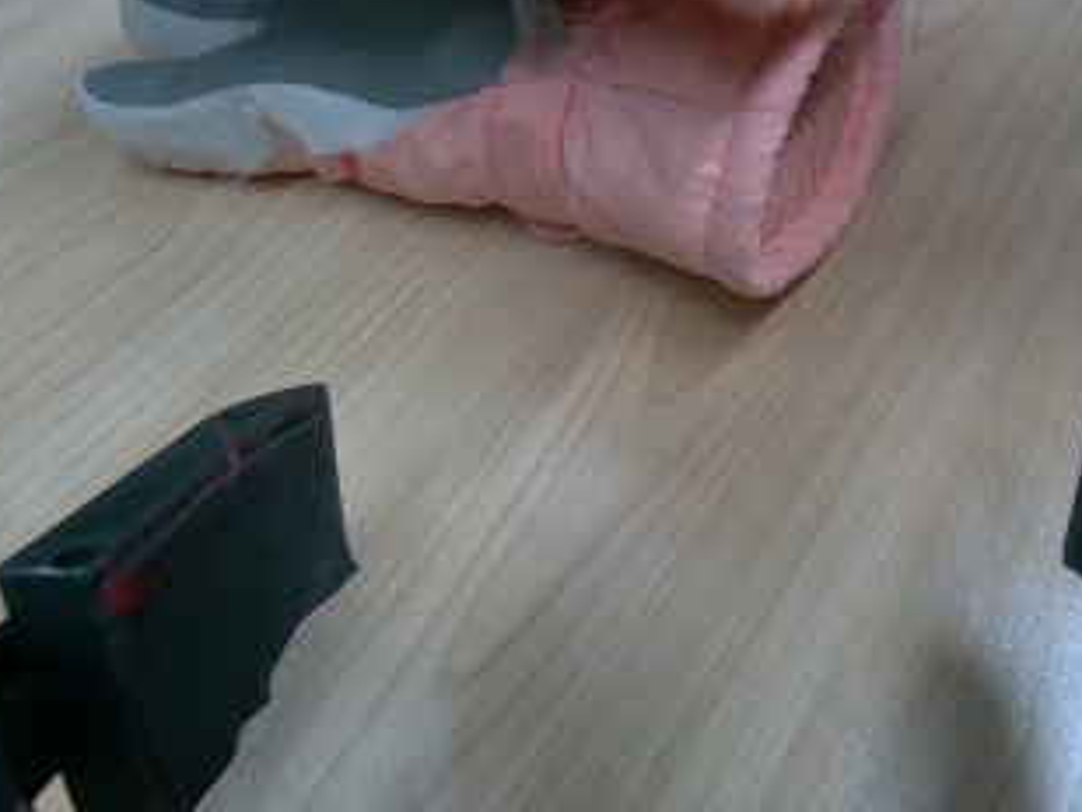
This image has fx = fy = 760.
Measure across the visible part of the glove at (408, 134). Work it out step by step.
True size ≈ 18.3 cm
Edge pixels: (106, 134), (880, 134)
Size in pixels = 880 − 106 = 774 px
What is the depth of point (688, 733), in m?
0.104
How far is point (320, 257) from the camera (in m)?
0.170
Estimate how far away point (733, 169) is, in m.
0.127
